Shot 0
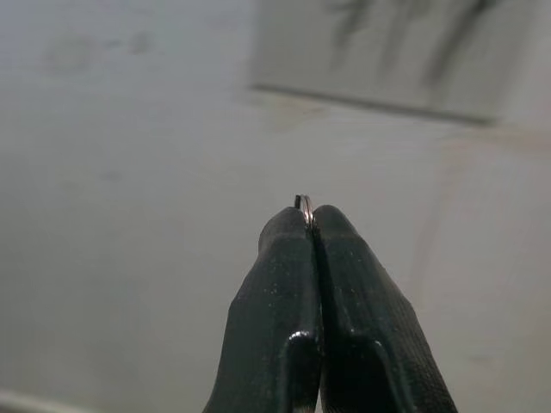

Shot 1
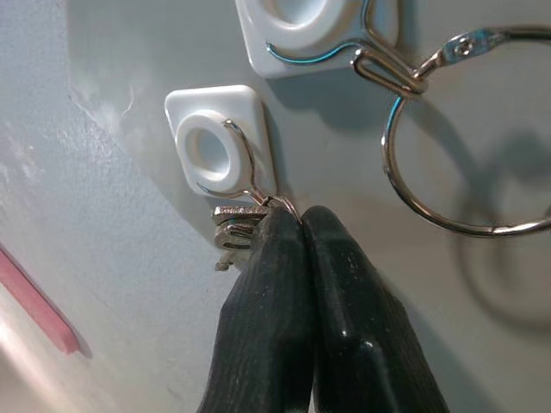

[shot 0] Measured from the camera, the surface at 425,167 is 0.427 meters away.
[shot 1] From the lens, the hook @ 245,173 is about 0.117 meters away.
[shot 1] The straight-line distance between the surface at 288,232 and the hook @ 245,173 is 0.041 meters.
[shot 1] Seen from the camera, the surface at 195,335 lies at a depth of 0.231 meters.
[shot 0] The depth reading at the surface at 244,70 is 0.422 meters.
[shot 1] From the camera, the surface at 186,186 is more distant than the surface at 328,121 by 0.060 meters.
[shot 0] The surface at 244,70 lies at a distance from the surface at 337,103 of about 0.120 meters.
